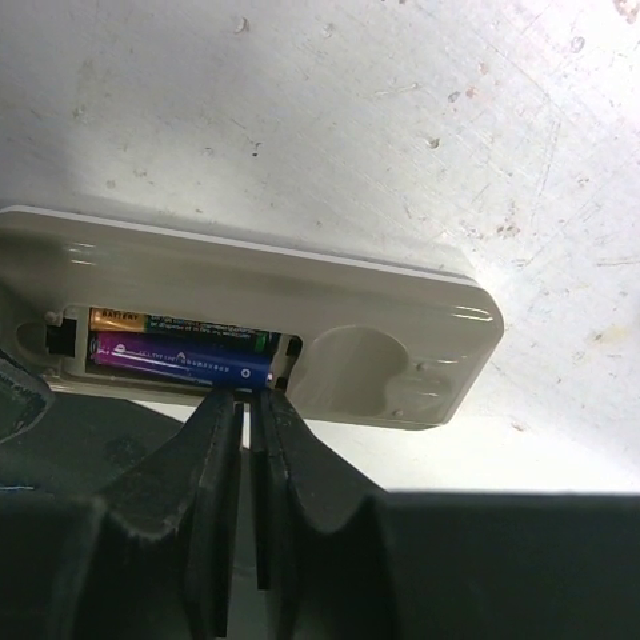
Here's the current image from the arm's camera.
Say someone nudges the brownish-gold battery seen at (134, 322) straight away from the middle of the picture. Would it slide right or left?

Left

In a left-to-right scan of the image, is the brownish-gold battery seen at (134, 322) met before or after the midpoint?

Before

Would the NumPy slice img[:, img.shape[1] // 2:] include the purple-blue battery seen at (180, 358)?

No

